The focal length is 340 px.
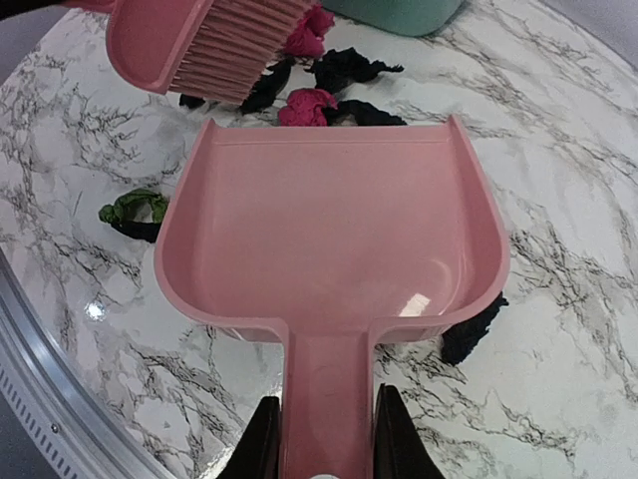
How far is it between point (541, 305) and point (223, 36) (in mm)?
308

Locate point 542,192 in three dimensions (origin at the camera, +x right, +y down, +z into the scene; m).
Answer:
(0.211, -0.041, 0.263)

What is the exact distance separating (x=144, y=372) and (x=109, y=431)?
7.7 cm

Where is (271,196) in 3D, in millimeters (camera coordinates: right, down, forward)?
(-19, -19, 163)

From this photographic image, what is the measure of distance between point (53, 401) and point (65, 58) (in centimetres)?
47.8

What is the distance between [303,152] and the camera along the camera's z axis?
17.4 centimetres

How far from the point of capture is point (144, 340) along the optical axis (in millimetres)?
261

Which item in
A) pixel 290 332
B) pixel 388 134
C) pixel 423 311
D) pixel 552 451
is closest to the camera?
pixel 290 332

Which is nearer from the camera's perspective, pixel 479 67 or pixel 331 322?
pixel 331 322

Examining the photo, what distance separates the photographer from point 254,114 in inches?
12.18

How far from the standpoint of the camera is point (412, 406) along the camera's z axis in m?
0.229

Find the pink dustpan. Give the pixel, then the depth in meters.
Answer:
(334,220), 0.155 meters

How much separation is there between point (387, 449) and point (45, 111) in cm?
53.4

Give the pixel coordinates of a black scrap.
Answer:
[474, 324]

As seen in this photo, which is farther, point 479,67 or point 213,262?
point 479,67

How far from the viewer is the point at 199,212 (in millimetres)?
157

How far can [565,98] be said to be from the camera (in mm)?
287

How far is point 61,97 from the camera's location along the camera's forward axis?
14.19 inches

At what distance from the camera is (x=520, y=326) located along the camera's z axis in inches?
9.26
